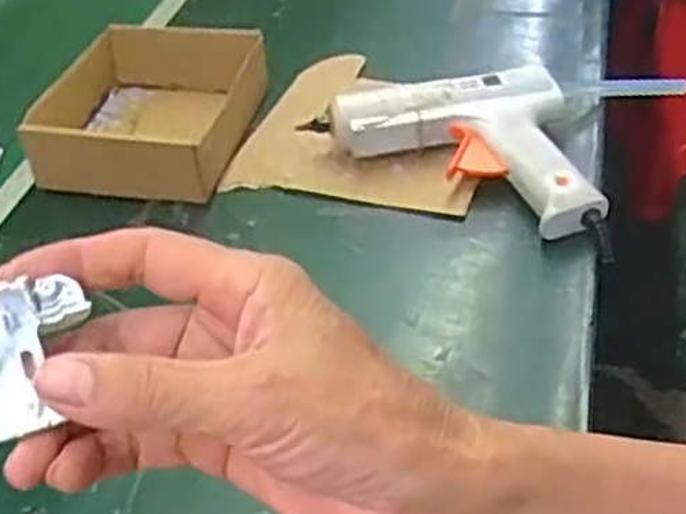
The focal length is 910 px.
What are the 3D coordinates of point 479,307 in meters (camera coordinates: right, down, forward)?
(0.083, 0.031, 0.545)

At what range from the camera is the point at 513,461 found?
267 mm

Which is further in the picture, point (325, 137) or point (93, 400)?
point (325, 137)

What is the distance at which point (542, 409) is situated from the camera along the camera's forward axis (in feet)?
1.59

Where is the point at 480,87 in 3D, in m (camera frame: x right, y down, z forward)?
(0.102, -0.125, 0.668)

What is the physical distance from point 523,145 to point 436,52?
250mm

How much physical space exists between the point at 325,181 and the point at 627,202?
1127 millimetres

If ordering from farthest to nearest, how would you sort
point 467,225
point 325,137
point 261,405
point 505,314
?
point 325,137, point 467,225, point 505,314, point 261,405

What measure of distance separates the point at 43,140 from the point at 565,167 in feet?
1.18

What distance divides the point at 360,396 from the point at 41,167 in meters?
0.47

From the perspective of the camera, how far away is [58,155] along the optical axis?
0.65 meters

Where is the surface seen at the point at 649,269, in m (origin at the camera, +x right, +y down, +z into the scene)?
(0.723, 0.029, 2.106)

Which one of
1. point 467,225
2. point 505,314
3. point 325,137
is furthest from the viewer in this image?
point 325,137

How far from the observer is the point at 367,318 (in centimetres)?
54.1

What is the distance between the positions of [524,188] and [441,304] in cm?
11.4

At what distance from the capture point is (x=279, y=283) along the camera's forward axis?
27.5cm

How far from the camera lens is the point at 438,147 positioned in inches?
26.02

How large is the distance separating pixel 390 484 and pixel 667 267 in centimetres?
199.2

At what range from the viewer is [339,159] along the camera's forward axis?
0.67 metres

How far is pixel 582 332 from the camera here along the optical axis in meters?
0.52

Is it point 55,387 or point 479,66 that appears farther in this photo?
point 479,66

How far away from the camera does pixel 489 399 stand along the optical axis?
495mm

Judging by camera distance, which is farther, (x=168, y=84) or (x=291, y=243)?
(x=168, y=84)
